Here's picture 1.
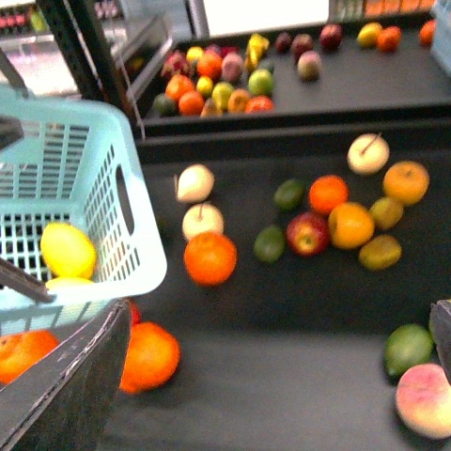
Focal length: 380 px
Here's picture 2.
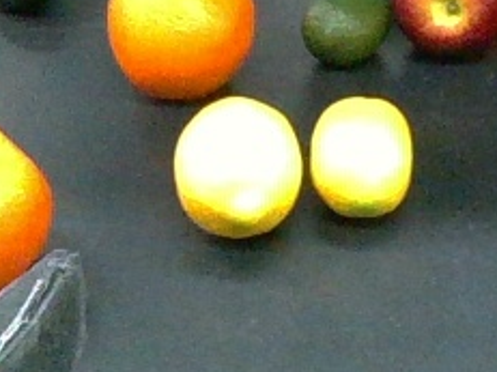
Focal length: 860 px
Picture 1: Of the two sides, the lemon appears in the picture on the left.
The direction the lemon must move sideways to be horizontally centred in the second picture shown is left.
